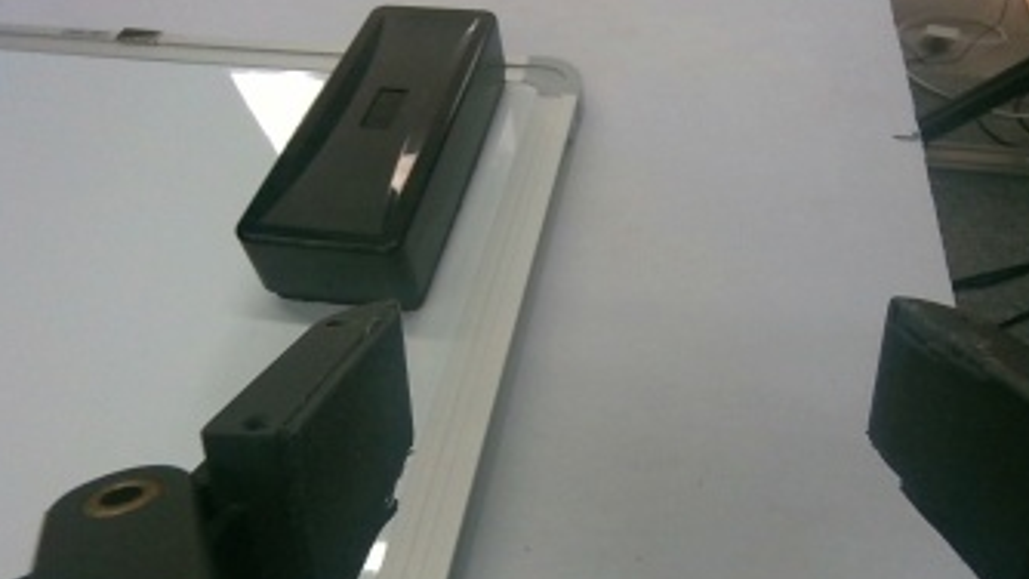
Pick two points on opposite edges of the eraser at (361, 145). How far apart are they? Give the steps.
Actual size ≈ 5.6 cm
Endpoints: (300, 122), (467, 186)
Size in the image = √((467 − 300)² + (186 − 122)²) = 179 px
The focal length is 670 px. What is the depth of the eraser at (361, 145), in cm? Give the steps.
Distance from the camera = focal length × actual size / size in the image = 670 × 5.6 / 179 = 21.0 cm
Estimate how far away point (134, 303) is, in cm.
21.7
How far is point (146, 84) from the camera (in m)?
0.28
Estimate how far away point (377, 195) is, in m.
0.20
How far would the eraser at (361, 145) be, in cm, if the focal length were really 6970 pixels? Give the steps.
Distance from the camera = focal length × actual size / size in the image = 6970 × 5.6 / 179 = 218.1 cm
